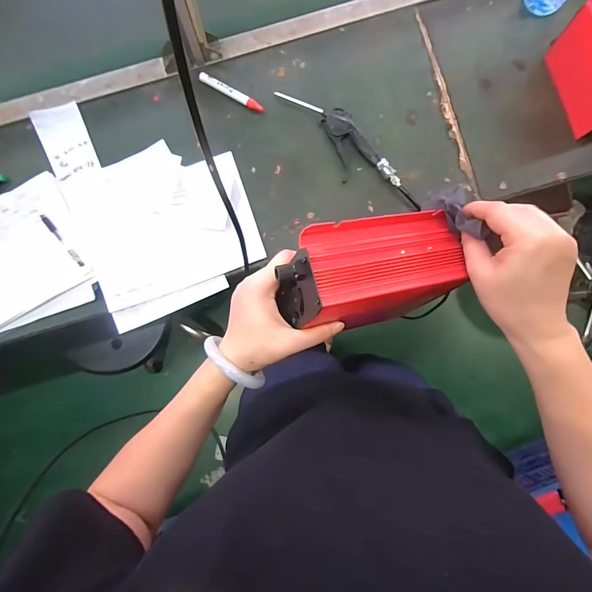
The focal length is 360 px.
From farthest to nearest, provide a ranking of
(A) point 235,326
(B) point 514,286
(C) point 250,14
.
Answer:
1. (C) point 250,14
2. (A) point 235,326
3. (B) point 514,286

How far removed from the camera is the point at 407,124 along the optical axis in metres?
0.640

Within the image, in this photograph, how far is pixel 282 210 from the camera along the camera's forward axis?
64.3cm

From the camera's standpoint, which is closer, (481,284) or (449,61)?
(481,284)

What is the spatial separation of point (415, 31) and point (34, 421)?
1638 millimetres

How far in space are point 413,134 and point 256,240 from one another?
0.345m

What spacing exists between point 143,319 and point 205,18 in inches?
26.19

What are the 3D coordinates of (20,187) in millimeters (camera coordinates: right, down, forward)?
(-493, -195, 618)

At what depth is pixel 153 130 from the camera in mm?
656

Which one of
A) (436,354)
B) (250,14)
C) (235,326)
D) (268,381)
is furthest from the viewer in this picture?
(436,354)

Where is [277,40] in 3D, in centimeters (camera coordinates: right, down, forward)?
(-3.5, -47.0, 63.8)

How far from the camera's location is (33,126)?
2.054 ft

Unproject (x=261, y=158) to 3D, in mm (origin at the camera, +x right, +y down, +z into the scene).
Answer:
(-65, -254, 647)

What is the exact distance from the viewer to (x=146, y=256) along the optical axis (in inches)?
24.78

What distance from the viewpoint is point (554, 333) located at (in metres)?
0.291

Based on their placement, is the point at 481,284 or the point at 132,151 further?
the point at 132,151

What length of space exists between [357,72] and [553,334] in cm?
56.3

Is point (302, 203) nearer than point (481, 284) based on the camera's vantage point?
No

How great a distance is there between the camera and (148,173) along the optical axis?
0.641m

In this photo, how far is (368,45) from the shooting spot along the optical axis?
2.074ft

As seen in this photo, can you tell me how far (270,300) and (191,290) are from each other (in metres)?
0.346

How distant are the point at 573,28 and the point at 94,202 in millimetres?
838

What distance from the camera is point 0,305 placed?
2.189 feet
